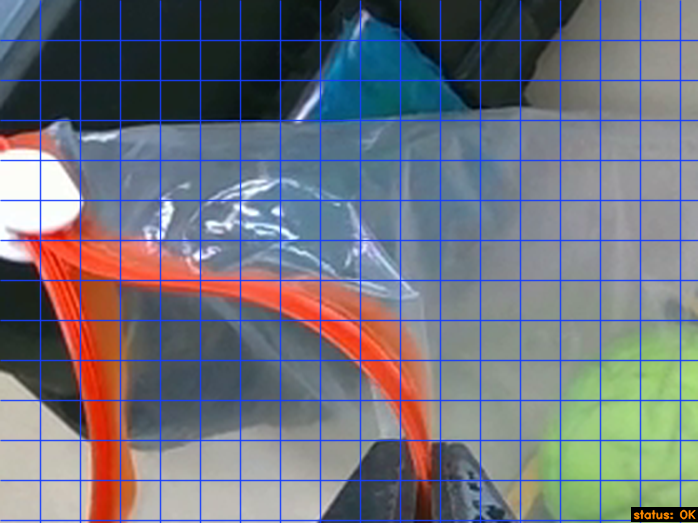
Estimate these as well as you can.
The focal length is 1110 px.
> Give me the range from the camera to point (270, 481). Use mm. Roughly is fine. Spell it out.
four hundred seventeen millimetres
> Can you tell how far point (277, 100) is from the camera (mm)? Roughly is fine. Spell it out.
two hundred eighty-three millimetres
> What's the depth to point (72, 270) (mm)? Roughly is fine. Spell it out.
one hundred sixty-three millimetres
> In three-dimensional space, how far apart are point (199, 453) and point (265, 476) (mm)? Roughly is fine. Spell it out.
thirty millimetres
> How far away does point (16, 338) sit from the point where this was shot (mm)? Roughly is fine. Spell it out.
two hundred sixty millimetres
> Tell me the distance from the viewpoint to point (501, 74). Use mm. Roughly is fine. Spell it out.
three hundred seventeen millimetres
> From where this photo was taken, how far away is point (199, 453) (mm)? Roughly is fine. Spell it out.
four hundred thirty-one millimetres
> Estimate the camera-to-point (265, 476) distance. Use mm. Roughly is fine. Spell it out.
four hundred eighteen millimetres
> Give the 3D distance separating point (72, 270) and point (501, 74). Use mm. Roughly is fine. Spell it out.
one hundred eighty-four millimetres
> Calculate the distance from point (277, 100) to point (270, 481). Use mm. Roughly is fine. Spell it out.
one hundred eighty-one millimetres
